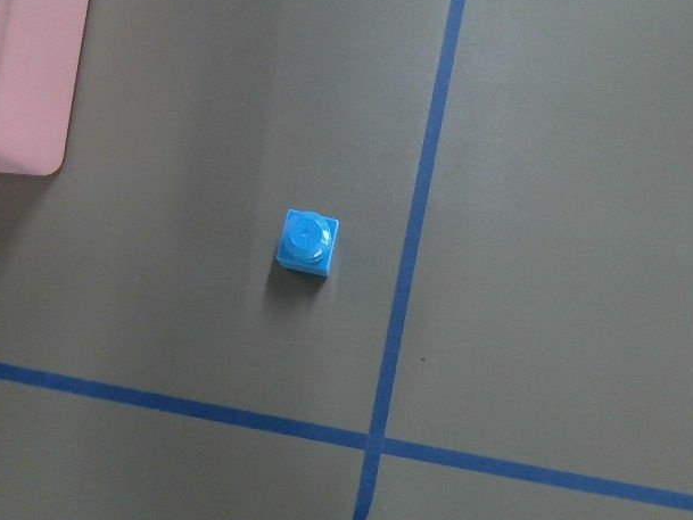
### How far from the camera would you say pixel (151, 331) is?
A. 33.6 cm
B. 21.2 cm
A

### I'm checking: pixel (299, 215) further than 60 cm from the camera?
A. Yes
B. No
B

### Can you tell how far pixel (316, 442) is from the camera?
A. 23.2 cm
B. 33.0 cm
B

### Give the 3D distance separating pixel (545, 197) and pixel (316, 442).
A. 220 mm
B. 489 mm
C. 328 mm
A

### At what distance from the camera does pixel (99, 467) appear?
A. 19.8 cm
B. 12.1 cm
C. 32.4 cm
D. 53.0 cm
C

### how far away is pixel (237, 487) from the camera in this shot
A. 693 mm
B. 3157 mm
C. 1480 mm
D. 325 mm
D

